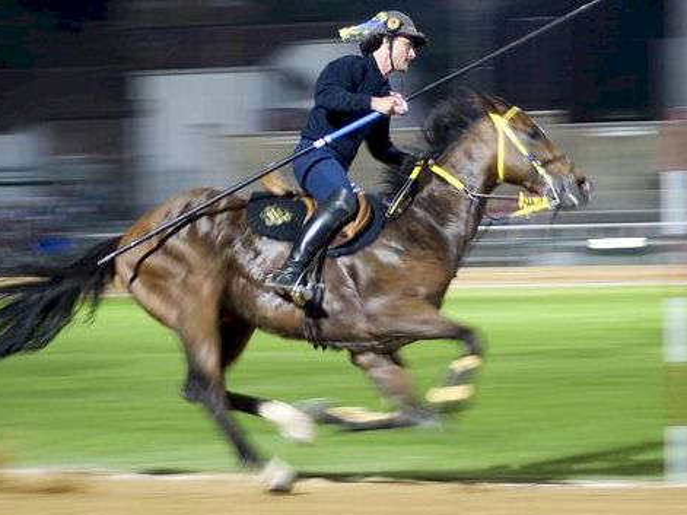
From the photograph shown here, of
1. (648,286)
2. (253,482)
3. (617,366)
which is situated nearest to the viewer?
(253,482)

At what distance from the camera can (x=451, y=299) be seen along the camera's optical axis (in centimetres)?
5065

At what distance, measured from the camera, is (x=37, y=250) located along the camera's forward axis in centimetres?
6335

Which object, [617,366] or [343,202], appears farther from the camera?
[617,366]

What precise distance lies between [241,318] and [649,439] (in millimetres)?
4116

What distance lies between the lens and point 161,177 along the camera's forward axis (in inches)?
3010

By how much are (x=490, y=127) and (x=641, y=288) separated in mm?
34435

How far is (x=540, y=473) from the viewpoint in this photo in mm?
20200

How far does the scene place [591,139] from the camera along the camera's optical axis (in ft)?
257

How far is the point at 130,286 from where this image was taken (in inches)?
820

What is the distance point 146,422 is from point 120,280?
480cm

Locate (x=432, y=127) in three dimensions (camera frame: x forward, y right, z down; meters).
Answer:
(20.82, 0.57, -0.83)

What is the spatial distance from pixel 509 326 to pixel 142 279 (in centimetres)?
2140

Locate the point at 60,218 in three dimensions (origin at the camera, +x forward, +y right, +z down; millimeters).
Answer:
(67969, -5912, -823)

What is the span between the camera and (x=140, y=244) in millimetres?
20679

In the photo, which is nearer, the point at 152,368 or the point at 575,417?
the point at 575,417

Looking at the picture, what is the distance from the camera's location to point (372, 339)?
63.8 feet

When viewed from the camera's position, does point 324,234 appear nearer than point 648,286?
Yes

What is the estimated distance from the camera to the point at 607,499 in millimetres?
17433

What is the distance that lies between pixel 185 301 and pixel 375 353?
1397 mm

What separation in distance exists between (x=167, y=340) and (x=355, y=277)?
1964 cm

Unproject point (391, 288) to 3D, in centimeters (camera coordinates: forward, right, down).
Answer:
(1950, 29, 18)

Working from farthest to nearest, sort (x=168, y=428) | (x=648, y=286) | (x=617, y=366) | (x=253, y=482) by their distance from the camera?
(x=648, y=286), (x=617, y=366), (x=168, y=428), (x=253, y=482)
